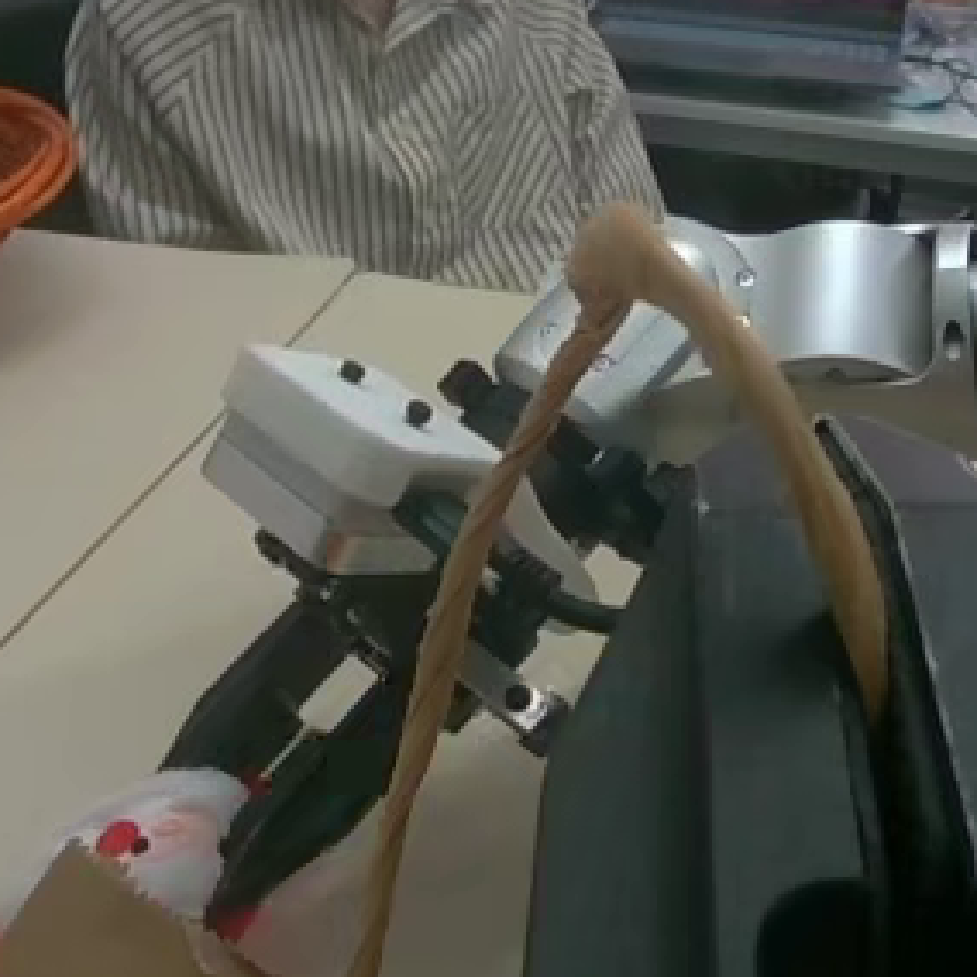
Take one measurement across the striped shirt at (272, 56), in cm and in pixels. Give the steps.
True size ≈ 39.1 cm
Endpoints: (79, 30), (627, 105)
Apparent size = √((627 − 79)² + (105 − 30)²) = 553 px
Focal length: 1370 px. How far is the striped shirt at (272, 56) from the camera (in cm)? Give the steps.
Depth = focal length × true size ÷ apparent size = 1370 × 39.1 ÷ 553 = 96.9 cm
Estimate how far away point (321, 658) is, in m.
0.33
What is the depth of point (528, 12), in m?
1.00
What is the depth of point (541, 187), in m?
1.00
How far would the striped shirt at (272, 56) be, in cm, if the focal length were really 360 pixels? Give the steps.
Depth = focal length × true size ÷ apparent size = 360 × 39.1 ÷ 553 = 25.5 cm
